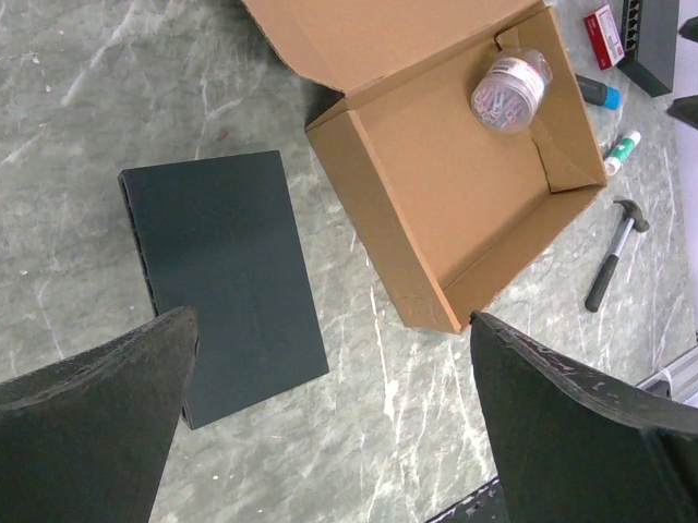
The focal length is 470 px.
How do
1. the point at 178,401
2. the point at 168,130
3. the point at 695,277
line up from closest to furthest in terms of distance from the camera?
1. the point at 178,401
2. the point at 168,130
3. the point at 695,277

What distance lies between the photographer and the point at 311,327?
1.075 feet

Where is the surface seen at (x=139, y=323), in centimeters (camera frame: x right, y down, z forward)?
(-13.0, 3.8, 29.0)

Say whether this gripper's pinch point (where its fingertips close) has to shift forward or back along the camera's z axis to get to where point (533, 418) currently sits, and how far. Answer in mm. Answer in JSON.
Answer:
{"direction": "back", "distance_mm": 52}

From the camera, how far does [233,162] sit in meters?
0.30

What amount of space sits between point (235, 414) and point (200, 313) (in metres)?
0.08

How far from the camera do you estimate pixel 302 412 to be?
1.148ft

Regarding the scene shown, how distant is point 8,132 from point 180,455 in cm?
21.6

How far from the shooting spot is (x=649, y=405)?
3.00 inches

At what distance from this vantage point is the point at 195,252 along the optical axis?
0.29 m

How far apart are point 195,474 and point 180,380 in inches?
8.12

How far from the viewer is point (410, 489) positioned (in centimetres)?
40.4

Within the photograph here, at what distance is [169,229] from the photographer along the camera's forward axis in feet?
0.91

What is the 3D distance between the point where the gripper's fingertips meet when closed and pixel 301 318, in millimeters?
178

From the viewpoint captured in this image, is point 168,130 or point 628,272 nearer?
point 168,130

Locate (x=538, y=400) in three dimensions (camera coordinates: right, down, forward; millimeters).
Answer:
(38, 28, 95)

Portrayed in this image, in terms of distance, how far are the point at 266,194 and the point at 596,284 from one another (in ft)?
1.44

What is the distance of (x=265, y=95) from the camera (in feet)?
1.11

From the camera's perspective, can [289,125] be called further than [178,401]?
Yes

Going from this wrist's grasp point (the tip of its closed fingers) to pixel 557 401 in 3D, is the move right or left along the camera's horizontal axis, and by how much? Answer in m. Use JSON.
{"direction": "right", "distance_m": 0.044}

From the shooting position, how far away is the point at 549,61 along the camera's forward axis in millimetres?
450

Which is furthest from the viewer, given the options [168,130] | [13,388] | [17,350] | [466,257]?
[466,257]

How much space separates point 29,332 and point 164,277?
0.252ft

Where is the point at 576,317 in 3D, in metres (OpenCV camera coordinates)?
(0.266, 0.066, 0.547)

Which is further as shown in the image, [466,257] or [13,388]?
[466,257]

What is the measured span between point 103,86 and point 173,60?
48 millimetres

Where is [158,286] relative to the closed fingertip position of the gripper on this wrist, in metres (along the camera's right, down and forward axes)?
(-0.105, -0.004, 0.124)
